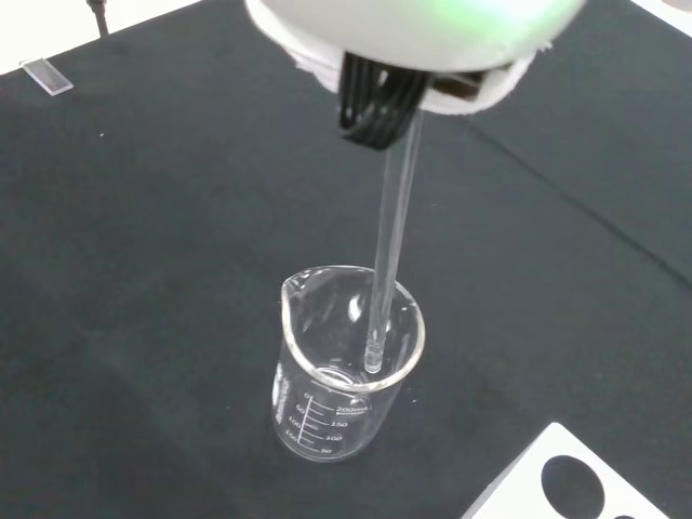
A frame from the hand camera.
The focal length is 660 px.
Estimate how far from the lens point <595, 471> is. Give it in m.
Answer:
0.307 metres
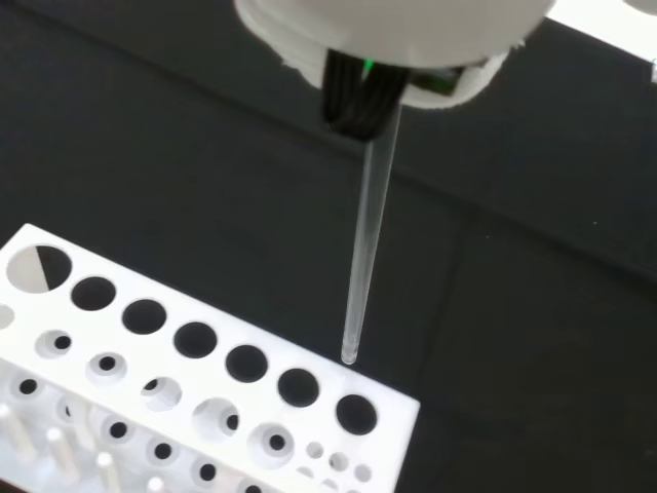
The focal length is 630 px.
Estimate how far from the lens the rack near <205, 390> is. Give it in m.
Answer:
0.311 metres
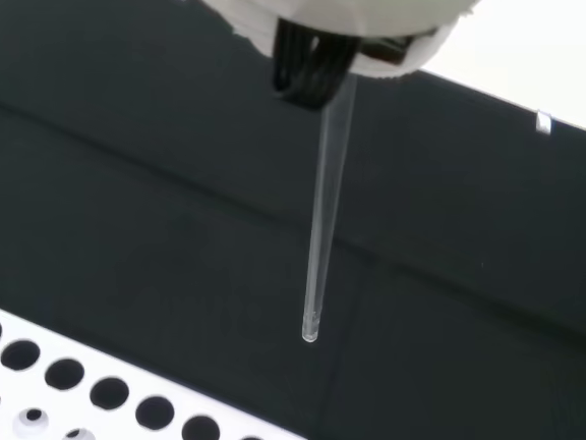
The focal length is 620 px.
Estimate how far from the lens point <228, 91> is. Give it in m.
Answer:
0.727 metres
